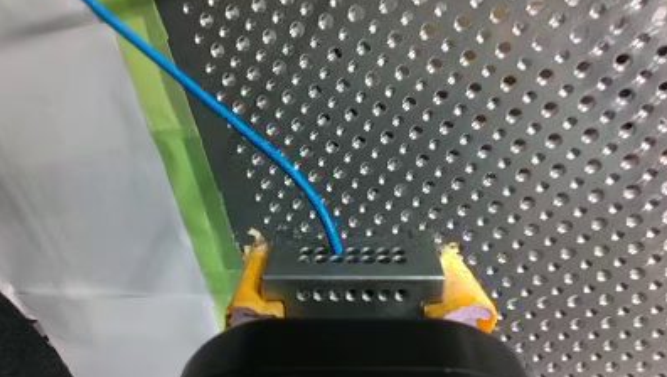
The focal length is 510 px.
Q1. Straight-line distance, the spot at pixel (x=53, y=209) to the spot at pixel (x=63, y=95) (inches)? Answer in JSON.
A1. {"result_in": 5.1}

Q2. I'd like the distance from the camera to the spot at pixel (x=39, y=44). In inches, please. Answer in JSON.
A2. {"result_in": 15.4}

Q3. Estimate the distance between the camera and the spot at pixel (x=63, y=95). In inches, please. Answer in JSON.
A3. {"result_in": 16.1}

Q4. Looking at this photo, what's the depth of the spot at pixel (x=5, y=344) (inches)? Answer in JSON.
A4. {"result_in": 22.4}

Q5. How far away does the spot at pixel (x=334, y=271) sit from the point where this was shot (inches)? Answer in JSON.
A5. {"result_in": 4.4}

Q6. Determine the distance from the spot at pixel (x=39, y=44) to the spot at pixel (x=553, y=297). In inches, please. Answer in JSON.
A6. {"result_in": 16.6}

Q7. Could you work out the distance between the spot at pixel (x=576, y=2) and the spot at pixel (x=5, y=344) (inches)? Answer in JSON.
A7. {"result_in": 25.1}

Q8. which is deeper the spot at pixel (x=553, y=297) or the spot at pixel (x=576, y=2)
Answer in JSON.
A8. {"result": "spot at pixel (x=553, y=297)"}

